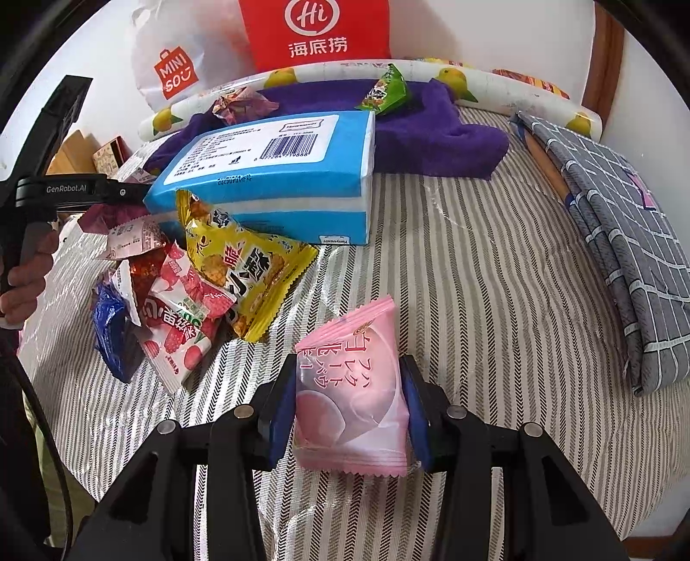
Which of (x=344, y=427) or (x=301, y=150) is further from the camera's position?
(x=301, y=150)

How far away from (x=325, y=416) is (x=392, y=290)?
3.09 inches

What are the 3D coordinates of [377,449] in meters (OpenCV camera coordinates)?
(0.011, 0.061, 0.090)

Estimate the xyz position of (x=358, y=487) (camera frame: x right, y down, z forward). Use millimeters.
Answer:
(3, 88, 96)

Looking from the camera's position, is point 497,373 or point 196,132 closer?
point 497,373

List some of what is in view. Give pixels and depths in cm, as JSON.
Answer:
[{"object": "pale pink packet", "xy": [354, 389], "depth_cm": 9.7}, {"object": "blue tissue pack", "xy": [276, 181], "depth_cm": 12.6}]

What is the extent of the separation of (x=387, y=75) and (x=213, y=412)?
0.370 m

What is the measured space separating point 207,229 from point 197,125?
0.279 meters

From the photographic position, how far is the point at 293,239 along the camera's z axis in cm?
15.6

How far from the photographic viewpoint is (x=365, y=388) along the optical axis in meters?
0.096

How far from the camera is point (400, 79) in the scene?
0.776 feet

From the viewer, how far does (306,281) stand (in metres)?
0.153

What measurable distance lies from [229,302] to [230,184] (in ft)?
0.216

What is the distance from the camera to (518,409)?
106mm

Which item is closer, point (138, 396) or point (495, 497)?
point (495, 497)

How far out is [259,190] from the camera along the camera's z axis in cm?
13.1

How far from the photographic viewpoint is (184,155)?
151mm

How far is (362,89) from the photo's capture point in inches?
11.36
